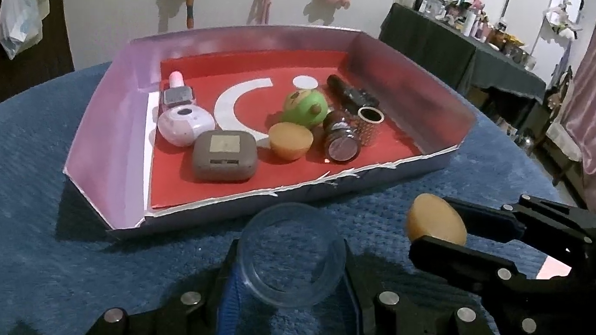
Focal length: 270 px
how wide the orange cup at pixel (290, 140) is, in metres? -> 0.035 m wide.
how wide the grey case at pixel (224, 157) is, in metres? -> 0.048 m wide.
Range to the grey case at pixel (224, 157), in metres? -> Close to 0.181 m.
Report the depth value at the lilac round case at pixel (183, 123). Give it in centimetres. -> 20.1 cm or so.
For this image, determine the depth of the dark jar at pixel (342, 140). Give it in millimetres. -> About 209 mm from the camera.
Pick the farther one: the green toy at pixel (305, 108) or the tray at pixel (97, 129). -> the green toy
